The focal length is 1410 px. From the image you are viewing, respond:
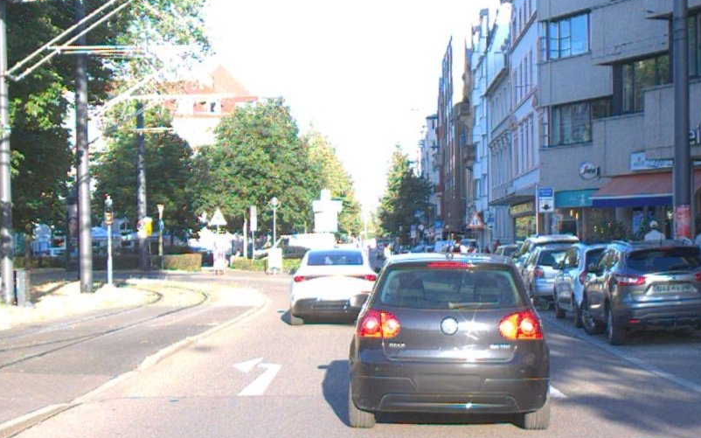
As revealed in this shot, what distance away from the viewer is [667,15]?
40578 millimetres

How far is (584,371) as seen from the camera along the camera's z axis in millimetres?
17806

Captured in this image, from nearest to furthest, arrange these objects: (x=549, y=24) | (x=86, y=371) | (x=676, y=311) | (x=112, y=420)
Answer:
(x=112, y=420), (x=86, y=371), (x=676, y=311), (x=549, y=24)

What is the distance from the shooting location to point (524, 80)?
257 feet

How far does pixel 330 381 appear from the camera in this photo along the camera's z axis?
53.3 ft

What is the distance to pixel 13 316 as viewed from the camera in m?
28.8

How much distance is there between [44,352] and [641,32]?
109ft

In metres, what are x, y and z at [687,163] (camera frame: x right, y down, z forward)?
(9.66, -1.52, 40.65)

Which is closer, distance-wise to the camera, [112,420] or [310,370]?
[112,420]

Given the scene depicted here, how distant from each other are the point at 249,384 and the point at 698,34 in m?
28.4

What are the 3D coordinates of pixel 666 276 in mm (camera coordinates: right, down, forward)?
(4920, 864, 22028)

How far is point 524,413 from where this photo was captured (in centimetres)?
1127

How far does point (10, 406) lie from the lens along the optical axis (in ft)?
44.0

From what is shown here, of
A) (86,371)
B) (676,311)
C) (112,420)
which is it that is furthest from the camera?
(676,311)

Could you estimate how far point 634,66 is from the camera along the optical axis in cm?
5068

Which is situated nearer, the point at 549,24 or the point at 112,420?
the point at 112,420

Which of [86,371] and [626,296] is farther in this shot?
[626,296]

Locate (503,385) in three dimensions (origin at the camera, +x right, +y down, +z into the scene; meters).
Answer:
(1.22, 1.27, 11.21)

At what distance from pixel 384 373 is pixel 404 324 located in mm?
415

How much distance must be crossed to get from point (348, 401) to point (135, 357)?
20.0ft

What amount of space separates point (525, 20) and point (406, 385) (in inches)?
2714

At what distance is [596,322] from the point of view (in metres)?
25.2

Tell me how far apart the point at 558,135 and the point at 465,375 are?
58092 millimetres
